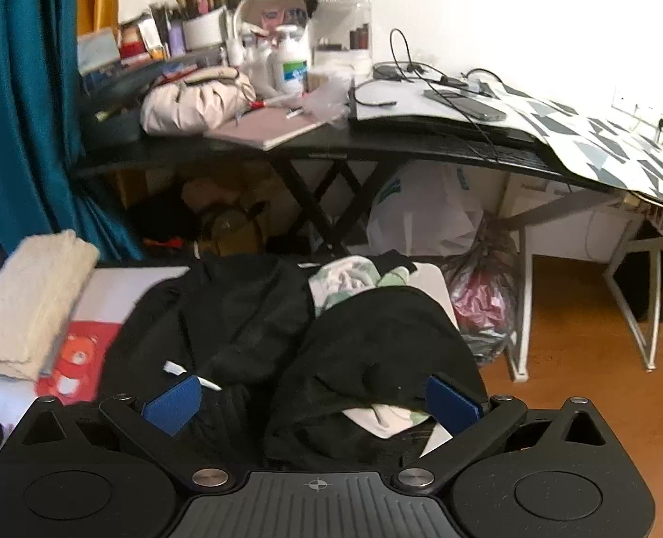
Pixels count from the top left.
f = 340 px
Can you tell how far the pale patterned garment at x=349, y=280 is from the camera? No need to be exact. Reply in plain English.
The camera is 50 centimetres from the pale patterned garment at x=349, y=280.
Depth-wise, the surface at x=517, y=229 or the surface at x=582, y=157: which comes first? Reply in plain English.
The closer one is the surface at x=582, y=157.
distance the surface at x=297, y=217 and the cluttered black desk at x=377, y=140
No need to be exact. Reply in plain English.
Straight line: 75 centimetres.
